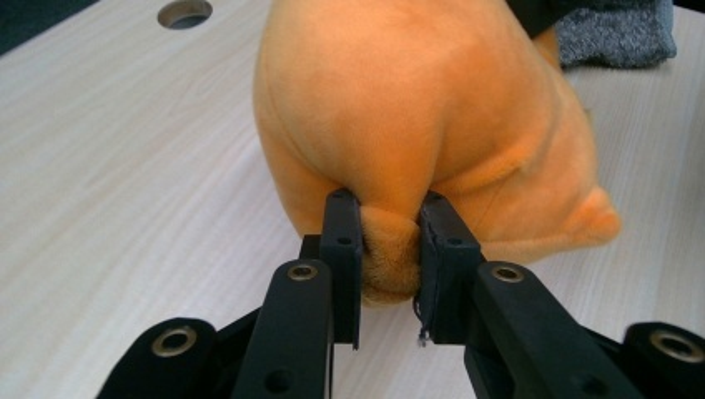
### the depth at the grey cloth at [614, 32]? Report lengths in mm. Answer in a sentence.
The distance from the camera to the grey cloth at [614, 32] is 287 millimetres.

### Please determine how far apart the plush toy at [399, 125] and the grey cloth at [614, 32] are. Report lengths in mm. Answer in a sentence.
Between the plush toy at [399, 125] and the grey cloth at [614, 32], the distance is 308 millimetres.

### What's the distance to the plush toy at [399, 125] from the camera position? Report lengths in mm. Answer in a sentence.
Along the camera's viewing axis, the plush toy at [399, 125] is 85 millimetres out.

